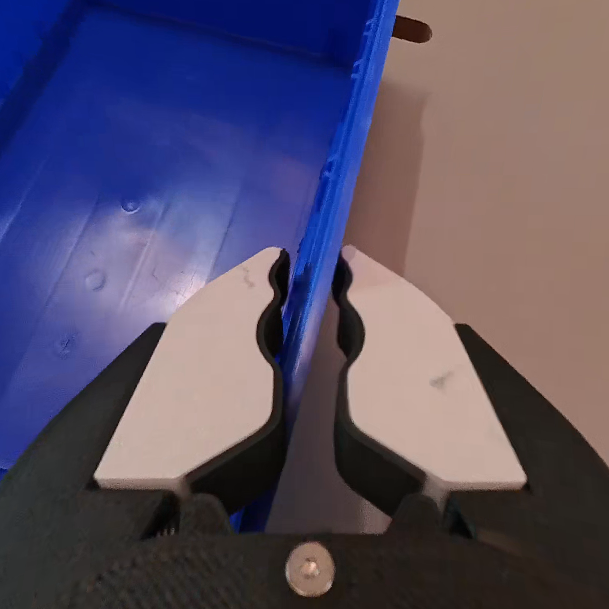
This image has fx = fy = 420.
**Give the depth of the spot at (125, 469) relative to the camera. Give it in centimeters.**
6.7 centimeters

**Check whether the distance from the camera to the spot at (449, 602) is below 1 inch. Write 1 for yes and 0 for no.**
0

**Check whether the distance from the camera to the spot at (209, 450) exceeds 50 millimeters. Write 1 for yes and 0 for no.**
1

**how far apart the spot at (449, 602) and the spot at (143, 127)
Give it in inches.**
9.8 inches

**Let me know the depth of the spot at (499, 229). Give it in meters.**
0.225 meters

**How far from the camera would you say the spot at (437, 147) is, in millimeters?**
238 millimeters

